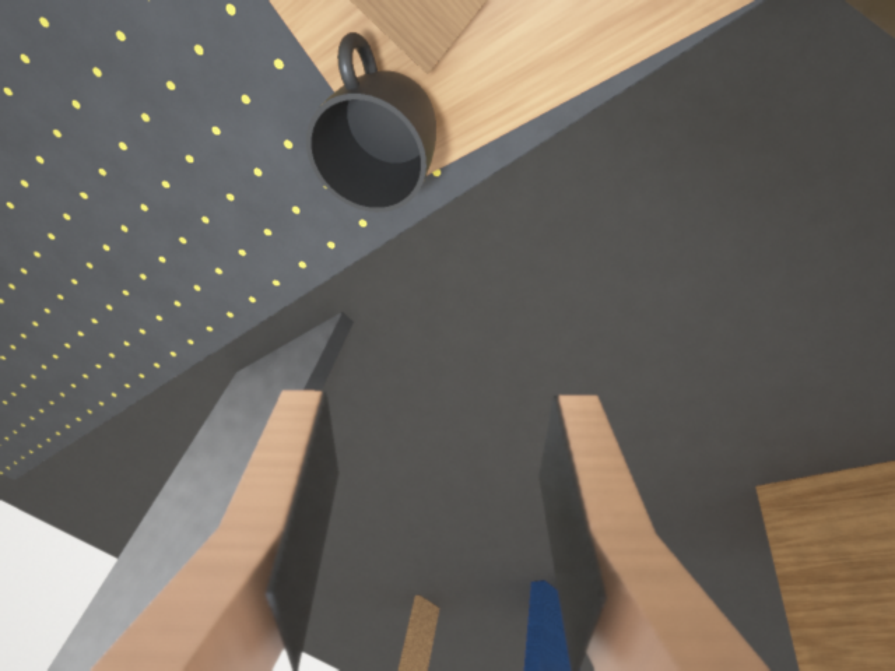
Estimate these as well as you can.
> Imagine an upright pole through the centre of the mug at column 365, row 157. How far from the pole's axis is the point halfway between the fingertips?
5.5 inches
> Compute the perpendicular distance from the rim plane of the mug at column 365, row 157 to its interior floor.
2.4 inches
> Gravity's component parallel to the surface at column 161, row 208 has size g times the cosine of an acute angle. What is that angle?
90 degrees
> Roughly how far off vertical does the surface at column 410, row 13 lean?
90 degrees
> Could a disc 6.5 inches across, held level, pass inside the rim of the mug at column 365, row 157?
No
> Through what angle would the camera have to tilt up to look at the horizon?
45 degrees
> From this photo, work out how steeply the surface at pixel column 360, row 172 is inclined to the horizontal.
84 degrees
